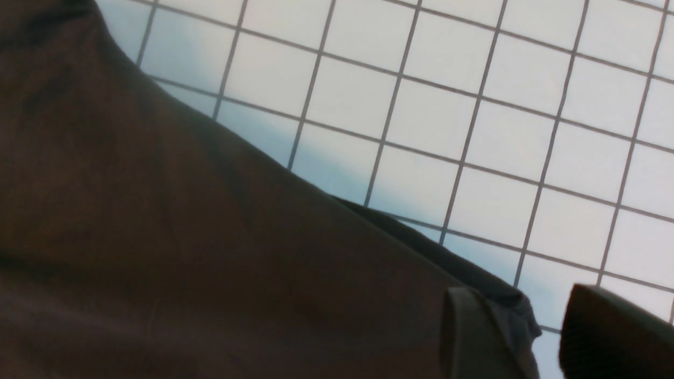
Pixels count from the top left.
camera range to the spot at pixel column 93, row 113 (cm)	26.4
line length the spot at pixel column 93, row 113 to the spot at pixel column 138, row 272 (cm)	8.8
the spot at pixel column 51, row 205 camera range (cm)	26.4
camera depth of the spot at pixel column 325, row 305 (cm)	26.8
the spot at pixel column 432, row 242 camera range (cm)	27.2
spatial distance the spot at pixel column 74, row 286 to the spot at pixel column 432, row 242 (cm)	19.4
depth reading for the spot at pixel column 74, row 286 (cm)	26.3
